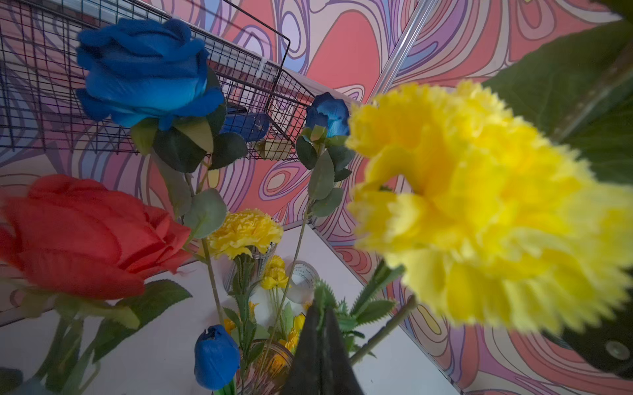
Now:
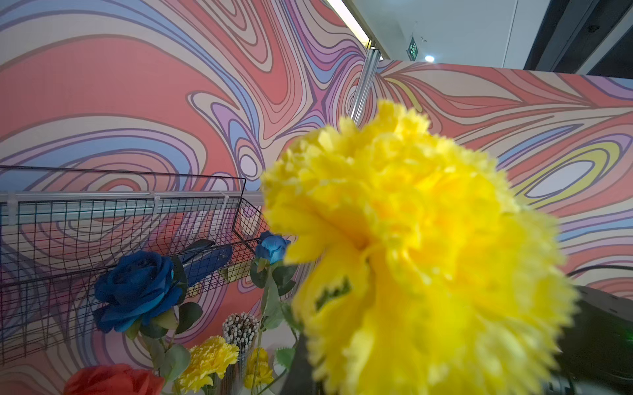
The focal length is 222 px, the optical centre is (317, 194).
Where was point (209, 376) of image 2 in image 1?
[246, 248]
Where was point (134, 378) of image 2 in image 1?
[148, 213]
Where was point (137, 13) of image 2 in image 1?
out of view
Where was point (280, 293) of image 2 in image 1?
[335, 178]
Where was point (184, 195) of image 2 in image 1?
[212, 35]
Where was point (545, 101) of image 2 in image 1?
out of view
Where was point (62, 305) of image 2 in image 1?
[58, 148]
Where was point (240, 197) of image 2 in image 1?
[280, 67]
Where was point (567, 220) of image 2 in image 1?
out of view
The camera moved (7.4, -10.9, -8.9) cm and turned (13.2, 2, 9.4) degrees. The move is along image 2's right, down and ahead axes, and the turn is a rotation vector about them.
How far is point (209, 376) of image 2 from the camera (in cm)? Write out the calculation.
In image 1: (246, 248)
Lens distortion: small, but non-square pixels can throw off triangulation
Depth ≈ 26.6 cm
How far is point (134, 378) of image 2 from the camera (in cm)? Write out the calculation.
In image 1: (148, 213)
Lens distortion: small, but non-square pixels can throw off triangulation
Depth ≈ 21.4 cm
